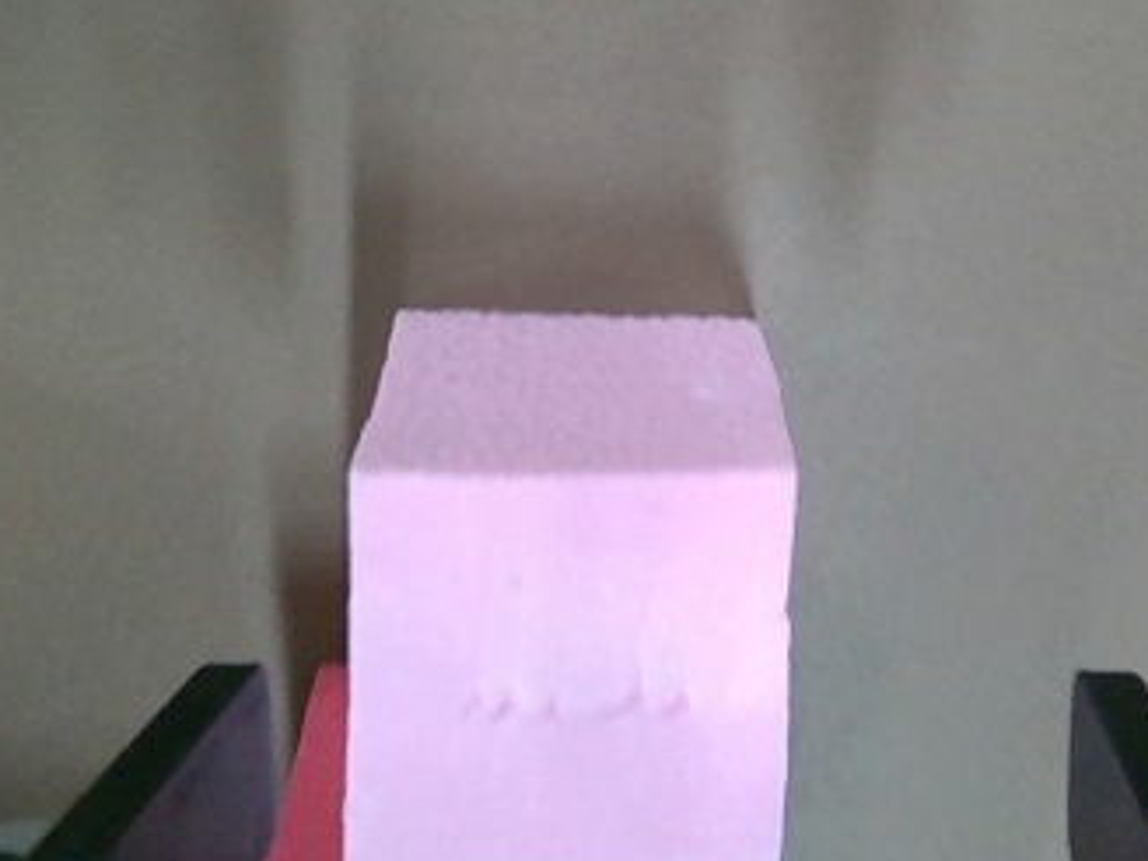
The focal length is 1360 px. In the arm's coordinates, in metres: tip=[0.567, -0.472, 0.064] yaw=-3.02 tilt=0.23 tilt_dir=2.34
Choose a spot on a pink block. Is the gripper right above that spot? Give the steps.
Pink block: pixel (572, 481)
Where the gripper would land: (666, 712)
Offset right in the picture ≈ -0.010 m
Offset up in the picture ≈ 0.031 m
Picture right, in the arm's axes = (cos(yaw), sin(yaw)) = (cos(-3.02), sin(-3.02)) = (-0.993, -0.121)
Picture up, in the arm's axes = (-sin(yaw), cos(yaw)) = (0.121, -0.993)
Move = offset right × picture right + offset up × picture up = -0.010 × (-0.993, -0.121) + 0.031 × (0.121, -0.993) = (0.014, -0.030) m
Target = tip + move = (0.567, -0.472) + (0.014, -0.030) = (0.581, -0.502) m
Length of the move = √(0.014² + (-0.030)²) = 0.033 m
Lined up (within 0.02 m)? 0.033 ≥ 0.02, so no
